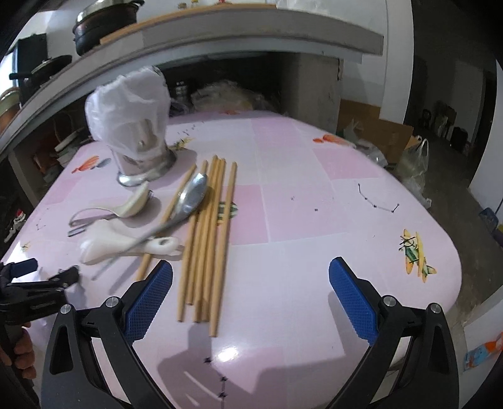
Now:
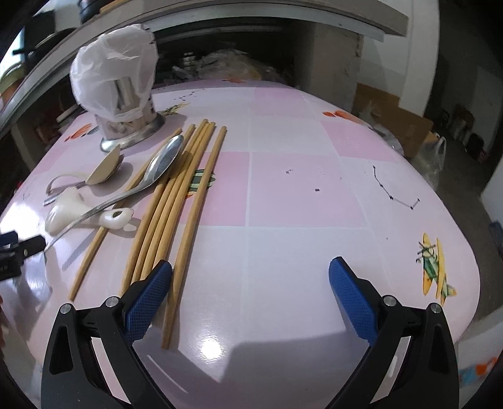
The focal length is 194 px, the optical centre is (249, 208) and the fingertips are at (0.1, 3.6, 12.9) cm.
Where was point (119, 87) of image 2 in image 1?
[138, 127]
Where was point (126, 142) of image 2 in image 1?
[144, 177]
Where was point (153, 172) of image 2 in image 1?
[185, 205]
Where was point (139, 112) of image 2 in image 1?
[158, 151]
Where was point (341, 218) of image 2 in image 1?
[337, 227]
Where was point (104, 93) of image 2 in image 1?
[125, 133]
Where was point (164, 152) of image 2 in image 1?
[190, 188]
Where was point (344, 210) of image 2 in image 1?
[338, 221]
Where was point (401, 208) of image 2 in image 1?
[383, 213]
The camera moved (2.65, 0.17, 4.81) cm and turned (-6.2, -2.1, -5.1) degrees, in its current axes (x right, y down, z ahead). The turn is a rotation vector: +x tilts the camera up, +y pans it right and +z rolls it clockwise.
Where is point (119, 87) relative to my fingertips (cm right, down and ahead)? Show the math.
In image 1: (138, 127)
Lens distortion: too large to triangulate
Depth by eye ≈ 15.8 cm
Right of the camera ≈ -15.5 cm
Down from the camera ≈ -14.3 cm
Offset = (right, down, depth) − fingertips = (-15.5, -14.3, 15.8) − (0.1, 3.6, 12.9) = (-15.6, -17.9, 2.9) cm
Would the fingertips close on that exact spot? no
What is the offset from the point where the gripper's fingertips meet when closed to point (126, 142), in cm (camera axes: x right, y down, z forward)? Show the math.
In image 1: (144, 177)
Lens distortion: too large to triangulate
Depth by eye ≈ 21.8 cm
Right of the camera ≈ -17.1 cm
Down from the camera ≈ -9.1 cm
Offset = (right, down, depth) − fingertips = (-17.1, -9.1, 21.8) − (0.1, 3.6, 12.9) = (-17.2, -12.7, 8.9) cm
Would the fingertips close on that exact spot? no
